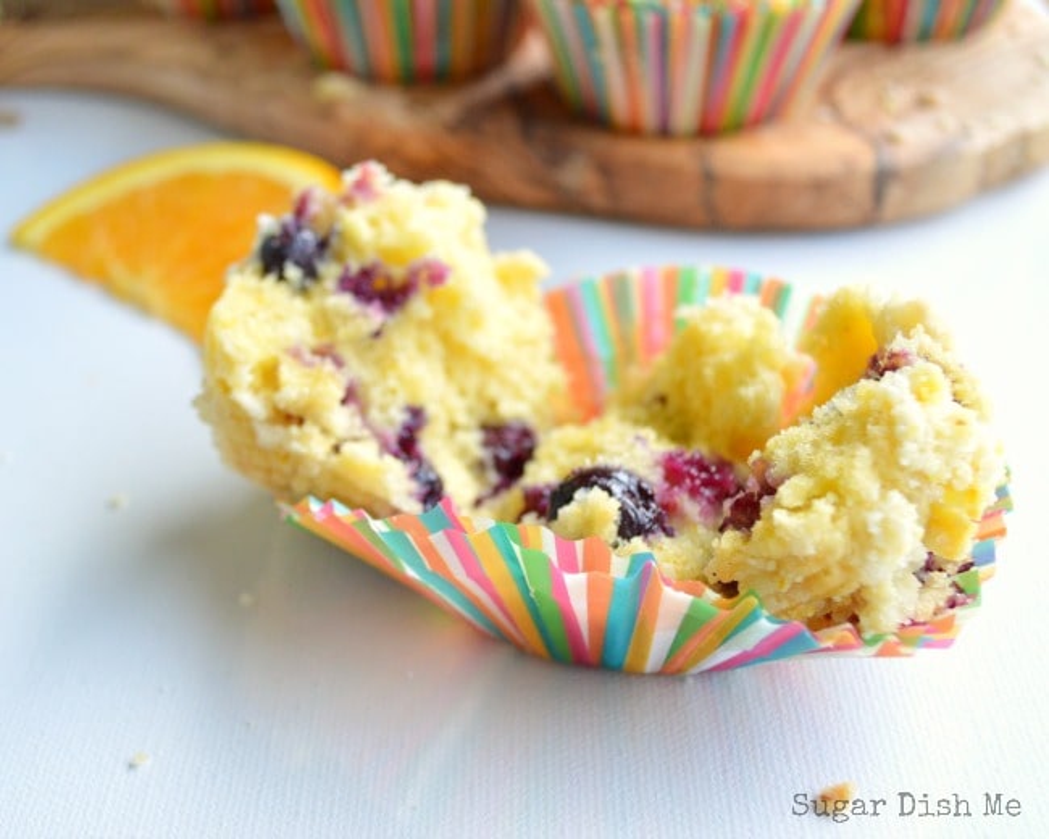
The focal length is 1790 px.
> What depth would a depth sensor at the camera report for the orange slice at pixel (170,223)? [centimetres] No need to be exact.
It's 29 centimetres away.
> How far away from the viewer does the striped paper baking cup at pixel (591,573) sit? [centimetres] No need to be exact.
Looks like 19 centimetres.
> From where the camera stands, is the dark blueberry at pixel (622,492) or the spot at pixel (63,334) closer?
Should be the dark blueberry at pixel (622,492).
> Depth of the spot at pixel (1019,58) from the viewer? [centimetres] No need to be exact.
The depth is 31 centimetres.
